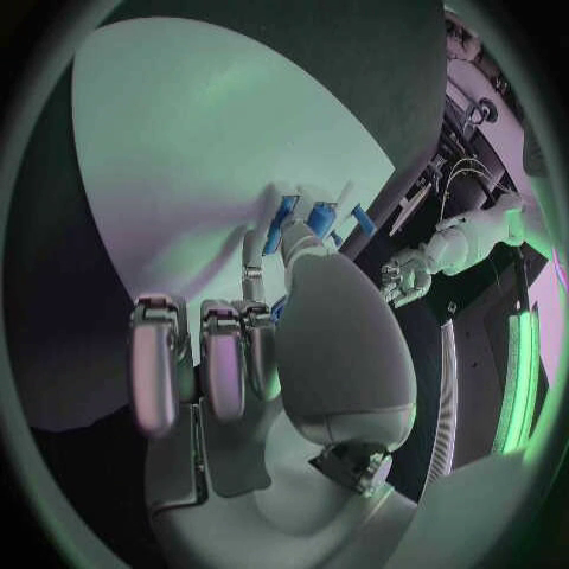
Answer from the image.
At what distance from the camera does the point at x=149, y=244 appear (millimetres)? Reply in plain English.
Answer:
The depth is 80 millimetres.
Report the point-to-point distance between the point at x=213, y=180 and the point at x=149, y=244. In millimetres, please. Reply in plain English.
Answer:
Around 52 millimetres.
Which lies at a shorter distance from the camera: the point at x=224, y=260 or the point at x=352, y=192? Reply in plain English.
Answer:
It looks like the point at x=224, y=260 is nearer.
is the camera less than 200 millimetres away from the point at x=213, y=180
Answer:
yes
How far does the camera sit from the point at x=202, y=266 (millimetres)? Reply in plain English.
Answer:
About 126 millimetres from the camera.
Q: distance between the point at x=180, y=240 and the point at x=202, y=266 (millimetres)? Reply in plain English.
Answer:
The distance is about 33 millimetres.
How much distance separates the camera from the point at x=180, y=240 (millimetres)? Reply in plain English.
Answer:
95 millimetres.
